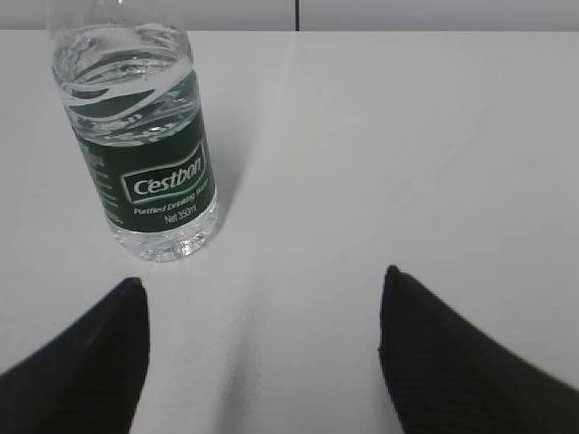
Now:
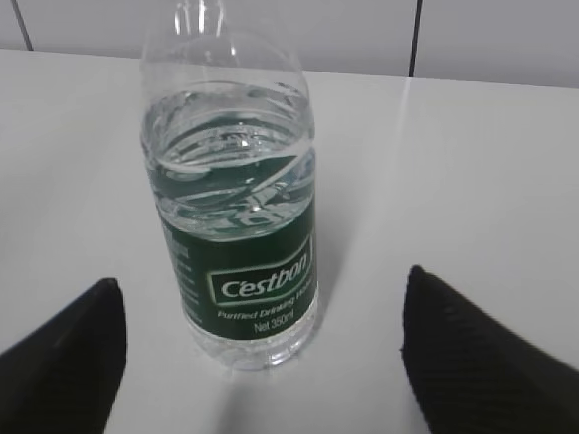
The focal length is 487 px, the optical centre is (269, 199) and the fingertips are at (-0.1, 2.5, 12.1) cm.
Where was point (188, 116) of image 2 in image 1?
[91, 54]
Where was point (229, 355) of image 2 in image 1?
[149, 249]
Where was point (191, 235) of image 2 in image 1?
[103, 145]
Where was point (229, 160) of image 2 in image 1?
[126, 81]
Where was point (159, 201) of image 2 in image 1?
[74, 121]
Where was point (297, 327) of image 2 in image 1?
[201, 220]
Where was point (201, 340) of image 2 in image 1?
[124, 241]
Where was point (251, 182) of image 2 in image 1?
[145, 98]
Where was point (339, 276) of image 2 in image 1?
[238, 187]
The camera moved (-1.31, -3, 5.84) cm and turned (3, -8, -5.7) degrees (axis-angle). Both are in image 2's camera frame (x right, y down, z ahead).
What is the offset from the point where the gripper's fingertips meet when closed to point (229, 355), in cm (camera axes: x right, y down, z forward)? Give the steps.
Same point in image 1: (149, 249)
Lens distortion: small
With the camera's turn undone = (149, 249) rotated by (-3, 8, 5.7) degrees = (213, 265)
Parallax in y = 265 − 355 = -90 px
Pixels from centre = 265 − 199 = 66 px
Depth = (focal length × move down − pixels from centre × move ahead) / parallax = (487 × (-3) − 66 × 5.84) / (-90) = (-1461 − 385.44) / (-90) = -1846.44 / (-90) = 20.5 cm
Right of the camera = (x − centre x) × depth / focal length = (229 − 269) × 20.5 / 487 = -1.7 cm
Down from the camera = (y − centre y) × depth / focal length = (355 − 199) × 20.5 / 487 = 6.6 cm
From the fingertips = (right, down, depth) − fingertips = (-1.7, 6.6, 20.5) − (-0.1, 2.5, 12.1) = (-1.6, 4.1, 8.4) cm
Between the fingers? no
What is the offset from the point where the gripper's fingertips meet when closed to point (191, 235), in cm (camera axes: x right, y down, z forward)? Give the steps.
Same point in image 1: (103, 145)
Lens distortion: small
With the camera's turn undone = (103, 145) rotated by (-3, 8, 5.7) degrees = (181, 160)
Parallax in y = 160 − 235 = -75 px
Pixels from centre = 160 − 199 = -39 px
Depth = (focal length × move down − pixels from centre × move ahead) / parallax = (487 × (-3) − (-39) × 5.84) / (-75) = (-1461 − (-227.76)) / (-75) = -1233.24 / (-75) = 16.4 cm
Right of the camera = (x − centre x) × depth / focal length = (191 − 269) × 16.4 / 487 = -2.6 cm
Down from the camera = (y − centre y) × depth / focal length = (235 − 199) × 16.4 / 487 = 1.2 cm
From the fingertips = (right, down, depth) − fingertips = (-2.6, 1.2, 16.4) − (-0.1, 2.5, 12.1) = (-2.5, -1.3, 4.3) cm
Between the fingers? no
